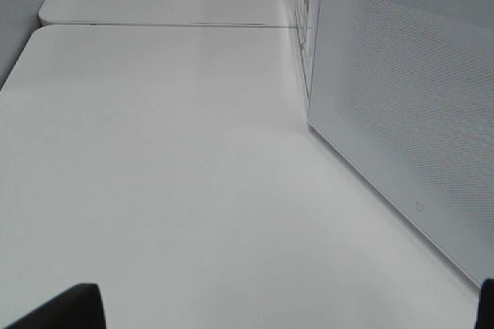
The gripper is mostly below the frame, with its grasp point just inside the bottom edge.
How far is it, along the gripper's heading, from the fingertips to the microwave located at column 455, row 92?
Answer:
0.24 m from the fingertips.
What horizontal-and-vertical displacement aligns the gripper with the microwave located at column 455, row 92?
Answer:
Just 0.12 m to the right and 0.02 m up.
